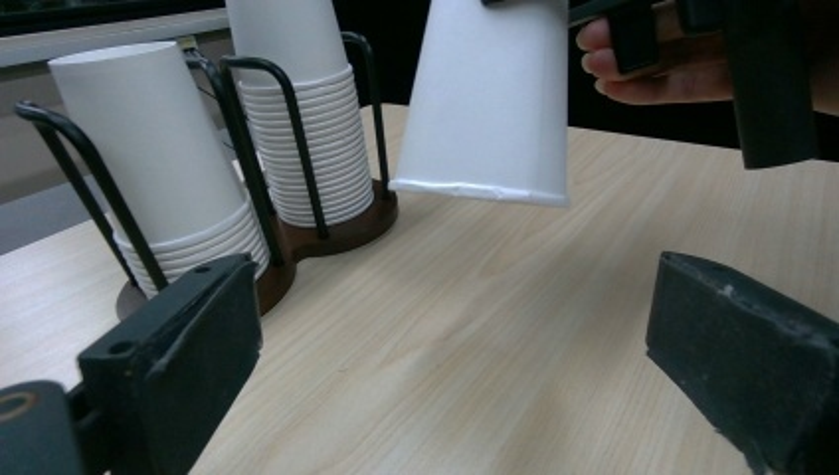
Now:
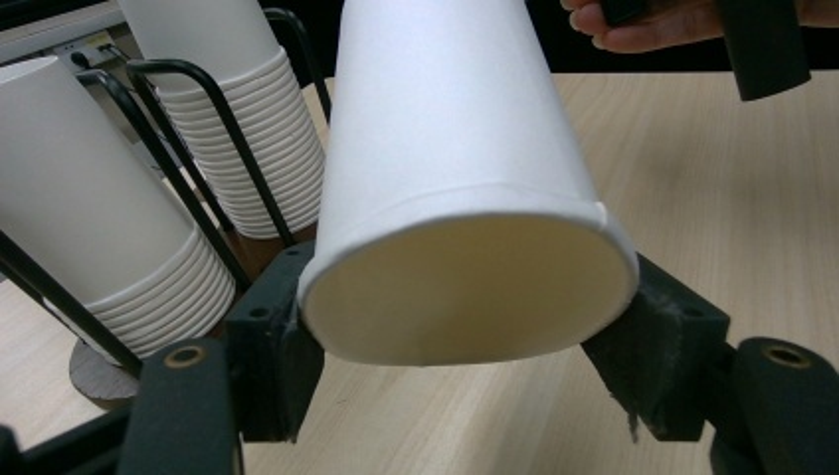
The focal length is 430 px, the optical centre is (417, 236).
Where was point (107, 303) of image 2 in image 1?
[166, 247]
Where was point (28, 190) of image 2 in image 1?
[132, 141]
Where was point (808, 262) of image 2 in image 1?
hidden
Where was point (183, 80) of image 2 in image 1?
[265, 76]
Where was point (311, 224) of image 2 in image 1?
[346, 220]
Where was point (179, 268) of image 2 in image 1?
[228, 231]
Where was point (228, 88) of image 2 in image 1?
[299, 89]
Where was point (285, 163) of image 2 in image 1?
[334, 162]
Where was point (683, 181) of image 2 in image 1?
[691, 239]
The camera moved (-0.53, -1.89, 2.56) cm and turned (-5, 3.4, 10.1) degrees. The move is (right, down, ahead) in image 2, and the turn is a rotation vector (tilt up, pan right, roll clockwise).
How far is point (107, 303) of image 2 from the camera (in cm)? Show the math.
Same point in image 1: (166, 247)
Lens distortion: small
Corrected for the turn = (166, 247) rotated by (5, -3.4, -10.1) degrees = (134, 257)
Shift in y = 257 - 303 = -46 px
Pixels from centre = 257 - 236 = 21 px
Depth = (focal length * move down - pixels from centre * move ahead) / shift = (430 * (-1.89) - 21 * 2.56) / (-46) = (-812.7 - 53.76) / (-46) = -866.46 / (-46) = 18.8 cm
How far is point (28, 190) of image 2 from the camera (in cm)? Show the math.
Same point in image 1: (132, 141)
Lens distortion: small
Corrected for the turn = (132, 141) rotated by (5, -3.4, -10.1) degrees = (71, 153)
Shift in x = 71 - 28 = 43 px
Pixels from centre = 71 - 417 = -346 px
Depth = (focal length * move right - pixels from centre * move ahead) / shift = (430 * (-0.53) - (-346) * 2.56) / 43 = (-227.9 - (-885.76)) / 43 = 657.86 / 43 = 15.3 cm
